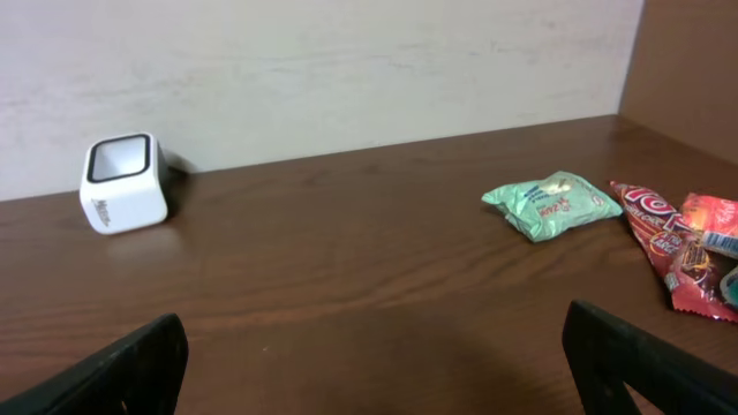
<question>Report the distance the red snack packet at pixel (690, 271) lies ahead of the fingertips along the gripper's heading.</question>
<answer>Looks like 18 cm.</answer>
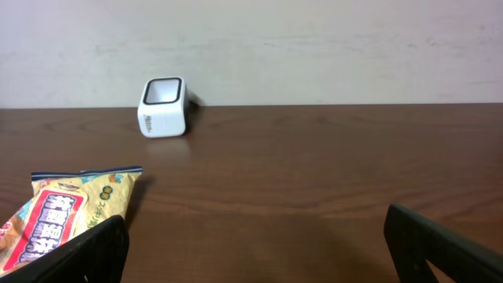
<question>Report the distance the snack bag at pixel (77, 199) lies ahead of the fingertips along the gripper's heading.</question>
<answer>Looks like 17 cm.</answer>
